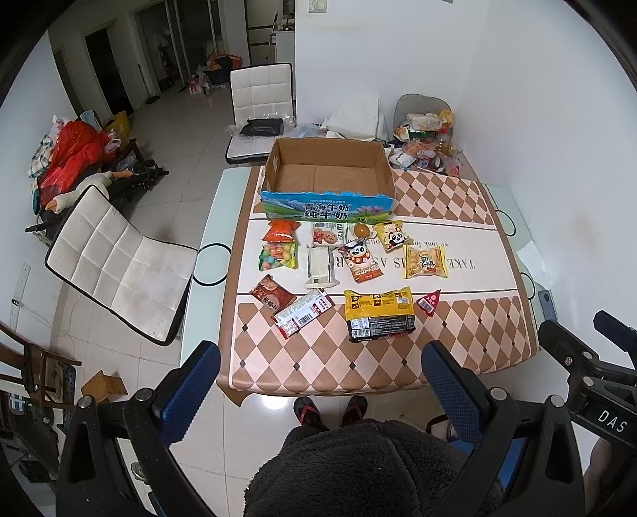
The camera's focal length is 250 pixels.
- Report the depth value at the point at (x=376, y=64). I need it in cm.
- About 94.1 cm from the camera.
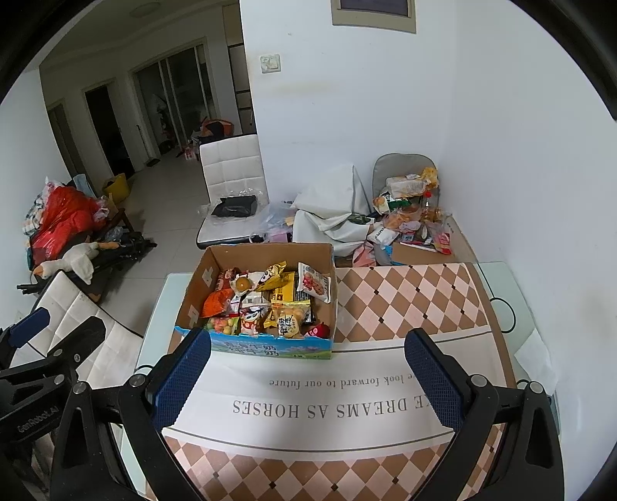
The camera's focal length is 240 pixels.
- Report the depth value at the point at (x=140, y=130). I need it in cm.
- About 300.7 cm from the camera.
